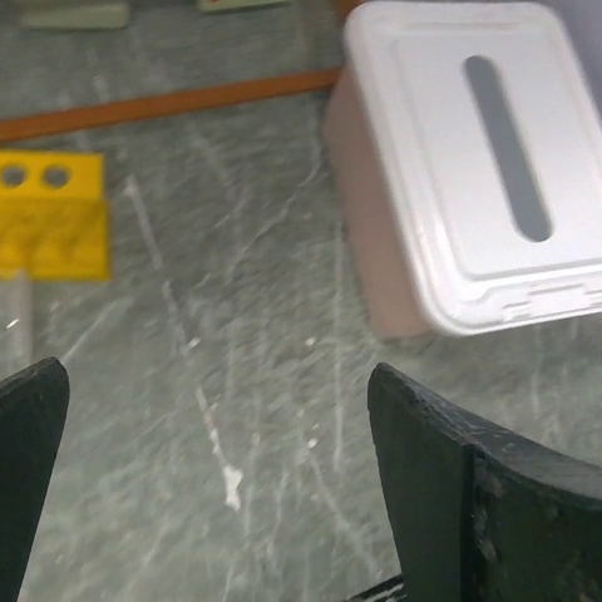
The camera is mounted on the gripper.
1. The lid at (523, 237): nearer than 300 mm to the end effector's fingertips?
nope
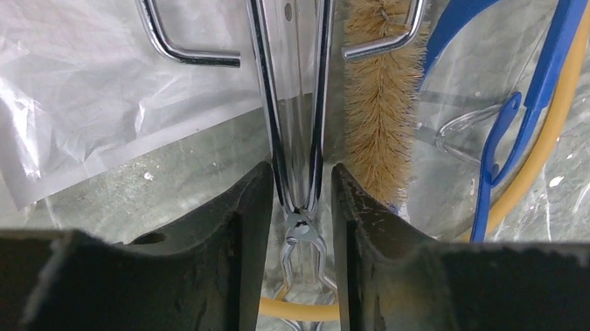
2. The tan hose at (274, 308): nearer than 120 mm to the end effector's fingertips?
yep
